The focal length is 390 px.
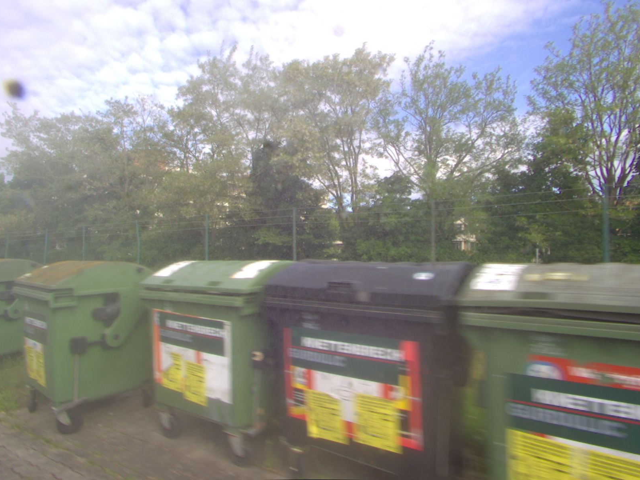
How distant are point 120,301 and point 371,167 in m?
19.6

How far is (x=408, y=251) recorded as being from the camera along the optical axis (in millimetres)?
18664

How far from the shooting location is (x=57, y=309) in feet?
10.6

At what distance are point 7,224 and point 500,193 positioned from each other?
133ft

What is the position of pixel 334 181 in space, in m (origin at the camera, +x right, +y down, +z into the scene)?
(0.77, -2.98, 20.88)

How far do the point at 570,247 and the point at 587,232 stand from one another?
0.86 meters

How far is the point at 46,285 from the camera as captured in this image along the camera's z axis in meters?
3.17

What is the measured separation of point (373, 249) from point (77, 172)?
94.6ft

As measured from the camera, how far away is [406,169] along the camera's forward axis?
20324mm

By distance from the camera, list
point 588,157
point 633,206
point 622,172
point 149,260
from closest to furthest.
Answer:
1. point 633,206
2. point 622,172
3. point 588,157
4. point 149,260

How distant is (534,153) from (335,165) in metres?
10.2

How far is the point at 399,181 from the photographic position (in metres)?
23.1

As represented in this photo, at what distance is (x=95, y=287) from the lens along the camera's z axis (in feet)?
11.0

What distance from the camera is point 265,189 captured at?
79.0 feet

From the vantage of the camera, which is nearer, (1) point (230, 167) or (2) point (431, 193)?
(2) point (431, 193)

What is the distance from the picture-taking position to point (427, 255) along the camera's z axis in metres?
18.7

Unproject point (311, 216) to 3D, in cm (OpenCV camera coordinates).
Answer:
(-56, -146, 2513)

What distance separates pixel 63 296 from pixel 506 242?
19827 mm

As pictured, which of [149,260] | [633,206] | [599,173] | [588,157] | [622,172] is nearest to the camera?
[633,206]

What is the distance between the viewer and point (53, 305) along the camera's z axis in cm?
317

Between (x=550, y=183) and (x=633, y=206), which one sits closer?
(x=633, y=206)

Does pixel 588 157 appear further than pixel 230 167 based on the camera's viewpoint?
No

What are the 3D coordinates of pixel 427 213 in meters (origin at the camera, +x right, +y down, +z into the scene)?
(5.90, -1.42, 21.66)
